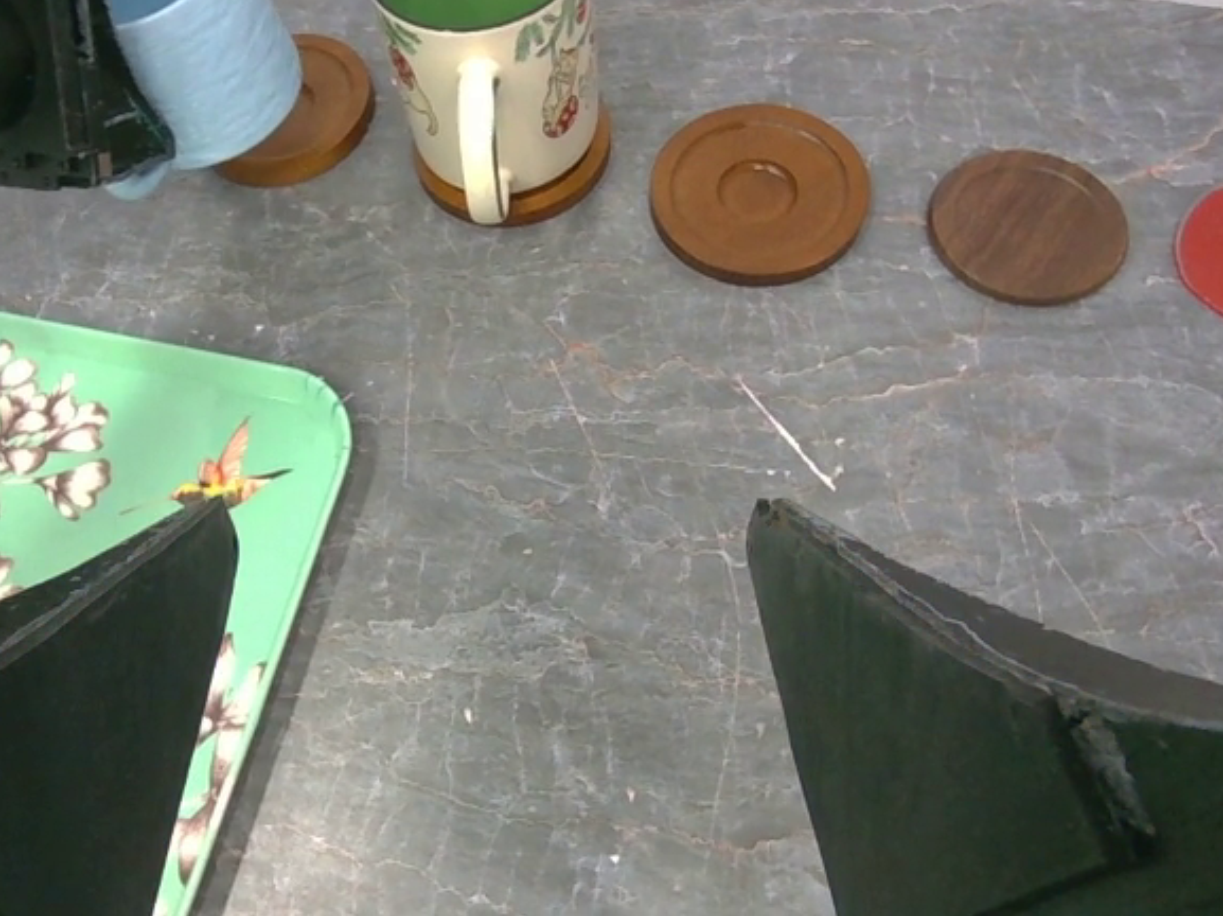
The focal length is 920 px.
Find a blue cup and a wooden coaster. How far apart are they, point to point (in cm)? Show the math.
Blue cup: pixel (213, 56), depth ≈ 41.5 cm
Wooden coaster: pixel (1029, 232), depth ≈ 44.1 cm
Offset across the image ≈ 39.4 cm
Depth offset = 44.1 − 41.5 = 2.6 cm
Total distance = √(offset across the image² + depth offset²) = √(39.4² + 2.6²) = 39.5 cm
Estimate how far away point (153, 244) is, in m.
0.518
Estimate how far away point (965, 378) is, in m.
0.418
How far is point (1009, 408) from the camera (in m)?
0.409
